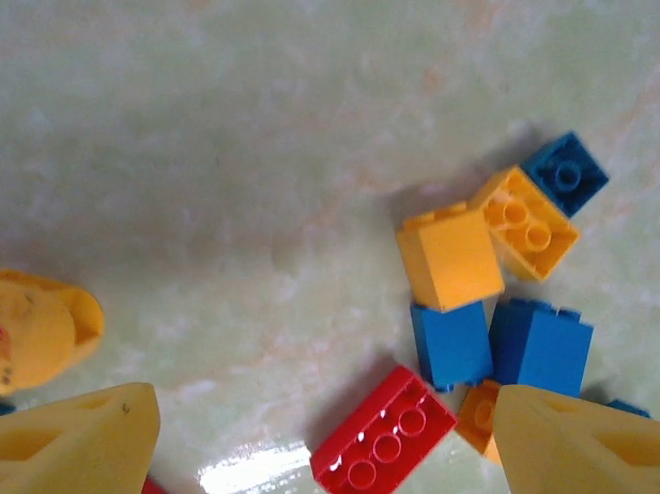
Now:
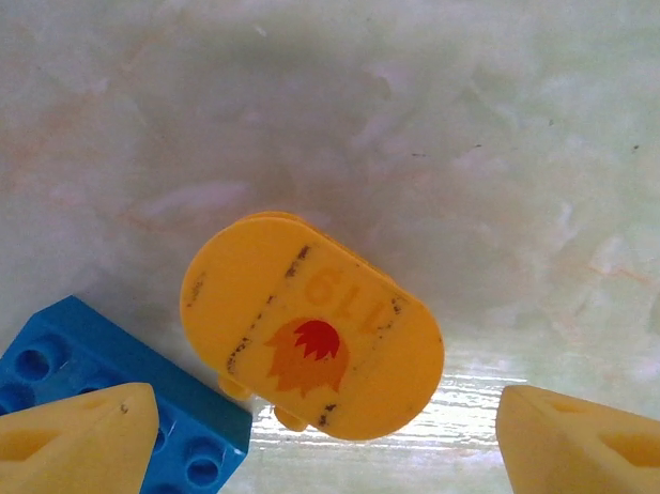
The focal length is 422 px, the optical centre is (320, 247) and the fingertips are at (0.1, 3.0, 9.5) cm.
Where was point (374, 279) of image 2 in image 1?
[11, 287]
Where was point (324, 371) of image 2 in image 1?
out of view
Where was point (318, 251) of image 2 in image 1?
out of view
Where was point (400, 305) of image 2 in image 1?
[32, 296]
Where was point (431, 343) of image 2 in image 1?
[61, 312]
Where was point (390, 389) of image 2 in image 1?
[43, 348]
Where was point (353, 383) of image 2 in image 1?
[17, 352]
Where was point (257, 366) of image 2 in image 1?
out of view
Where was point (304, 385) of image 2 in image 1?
out of view
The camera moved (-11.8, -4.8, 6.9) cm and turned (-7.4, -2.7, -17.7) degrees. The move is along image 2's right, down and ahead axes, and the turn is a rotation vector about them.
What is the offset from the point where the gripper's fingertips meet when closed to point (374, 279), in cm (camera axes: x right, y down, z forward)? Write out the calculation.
Same point in image 1: (11, 287)
Lens distortion: small
Corrected for the turn = (11, 287) rotated by (7.4, 2.7, 17.7) degrees = (48, 142)
Parallax in x = 48 - 374 = -326 px
Pixels from centre = 48 - 320 = -272 px
Depth = (focal length · move right - pixels from centre · move ahead) / parallax = (422 · (-11.8) - (-272) · 6.9) / (-326) = (-4979.6 - (-1876.8)) / (-326) = -3102.8 / (-326) = 9.5 cm
Right of the camera = (x - centre x) · depth / focal length = (374 - 320) · 9.5 / 422 = 1.2 cm
Down from the camera = (y - centre y) · depth / focal length = (279 - 247) · 9.5 / 422 = 0.7 cm
From the fingertips = (right, down, depth) - fingertips = (1.2, 0.7, 9.5) - (0.1, 3.0, 9.5) = (1.1, -2.3, 0.0) cm
Between the fingers? no
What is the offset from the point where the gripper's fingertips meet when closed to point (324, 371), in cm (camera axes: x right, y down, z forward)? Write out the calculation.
Same point in image 1: out of view, so can't triangulate
Depth ≈ 9.5 cm
Right of the camera = (x - centre x) · depth / focal length = (324 - 320) · 9.5 / 422 = 0.1 cm
Down from the camera = (y - centre y) · depth / focal length = (371 - 247) · 9.5 / 422 = 2.8 cm
From the fingertips = (right, down, depth) - fingertips = (0.1, 2.8, 9.5) - (0.1, 3.0, 9.5) = (0.0, -0.2, 0.0) cm
Between the fingers? yes
